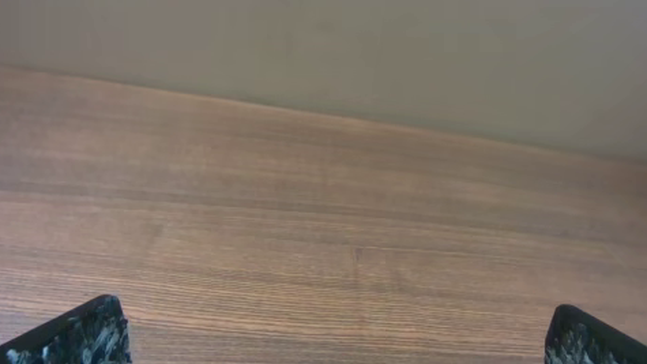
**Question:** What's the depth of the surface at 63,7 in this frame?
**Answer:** It's 550 millimetres away.

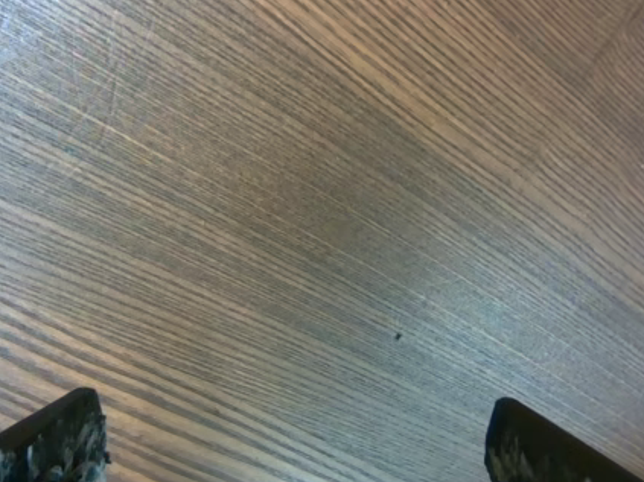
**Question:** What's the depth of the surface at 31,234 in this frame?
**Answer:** It's 151 millimetres away.

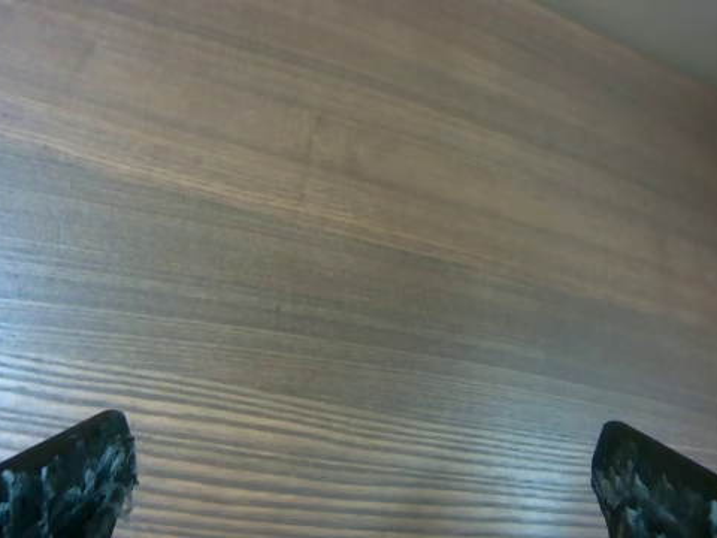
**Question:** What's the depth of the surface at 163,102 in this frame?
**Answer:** It's 343 millimetres away.

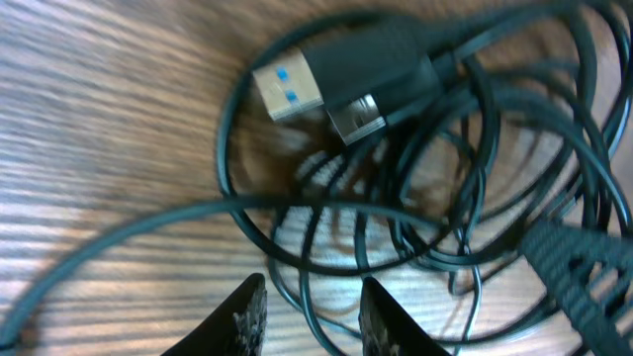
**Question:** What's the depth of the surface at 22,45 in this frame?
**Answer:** It's 61 millimetres away.

